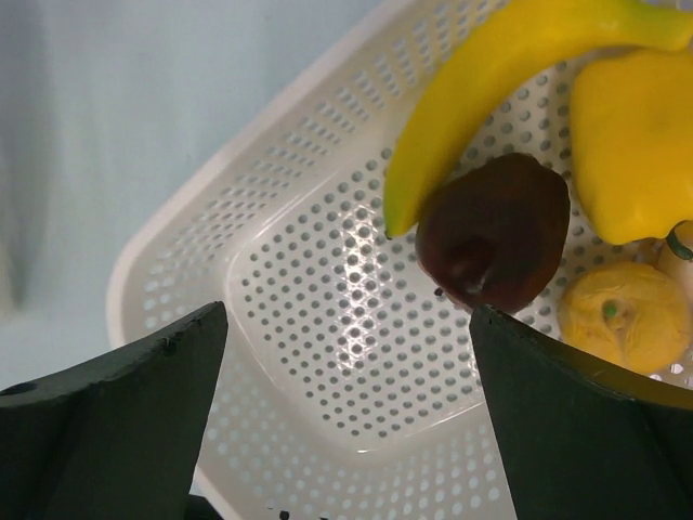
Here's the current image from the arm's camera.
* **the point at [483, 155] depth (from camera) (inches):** 10.1
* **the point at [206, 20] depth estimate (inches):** 11.6
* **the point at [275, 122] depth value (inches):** 7.9
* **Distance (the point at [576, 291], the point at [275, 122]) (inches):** 6.8
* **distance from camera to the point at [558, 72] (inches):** 9.4
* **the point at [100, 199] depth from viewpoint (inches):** 13.5
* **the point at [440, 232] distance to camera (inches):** 8.2
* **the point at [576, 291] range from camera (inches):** 8.6
